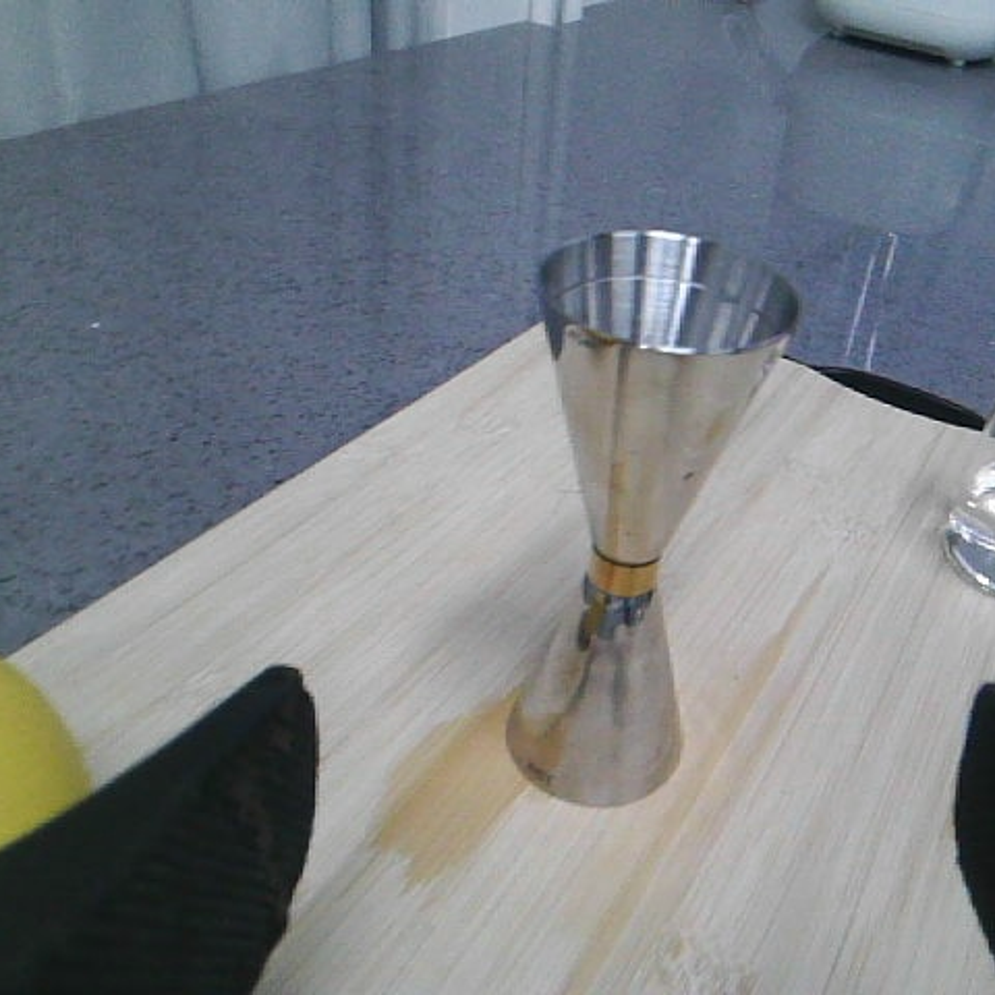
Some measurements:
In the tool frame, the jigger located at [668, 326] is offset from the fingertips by 0.005 meters right, 0.028 meters up and 0.088 meters forward.
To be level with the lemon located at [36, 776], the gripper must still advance 0.033 meters.
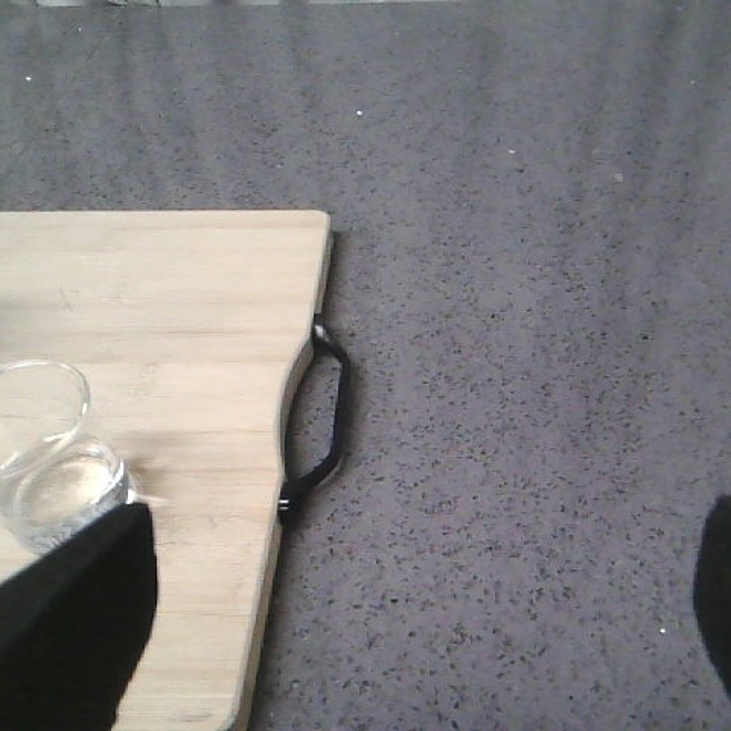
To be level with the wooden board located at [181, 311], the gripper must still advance 0.264 meters.
